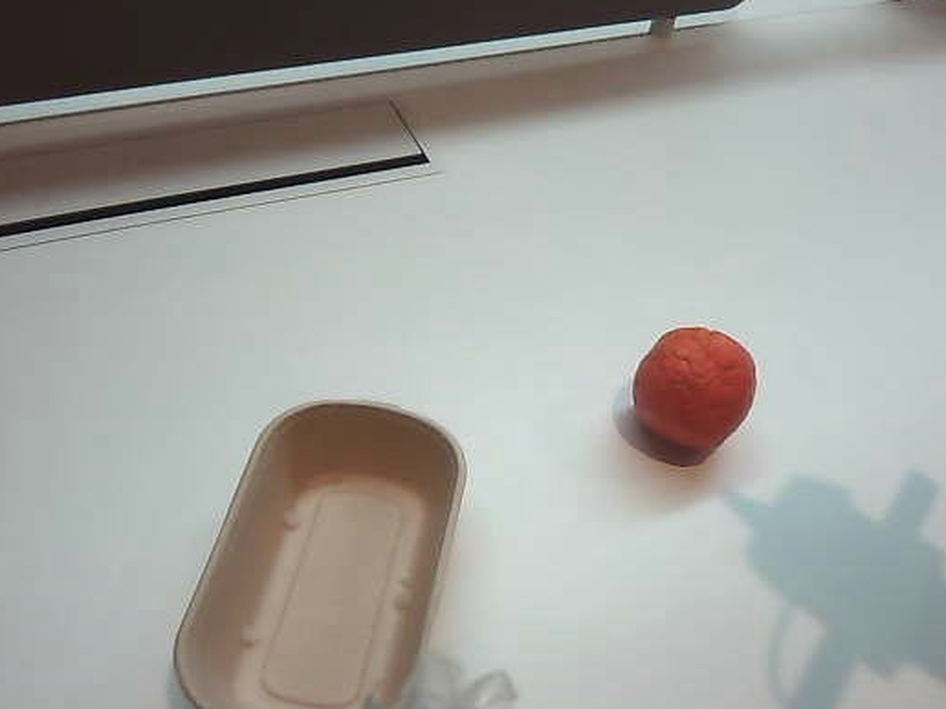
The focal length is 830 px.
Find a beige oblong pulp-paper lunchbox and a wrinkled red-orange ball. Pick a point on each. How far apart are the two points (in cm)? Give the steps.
Beige oblong pulp-paper lunchbox: at (310, 607), depth ≈ 44.5 cm
Wrinkled red-orange ball: at (693, 387), depth ≈ 48.5 cm
Offset across the image ≈ 24.6 cm
Depth offset = 48.5 - 44.5 = 4.0 cm
Total distance = √(offset across the image² + depth offset²) = √(24.6² + 4.0²) = 24.9 cm
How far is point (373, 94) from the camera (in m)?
0.764
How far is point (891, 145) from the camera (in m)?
0.791
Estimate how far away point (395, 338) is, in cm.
57.7
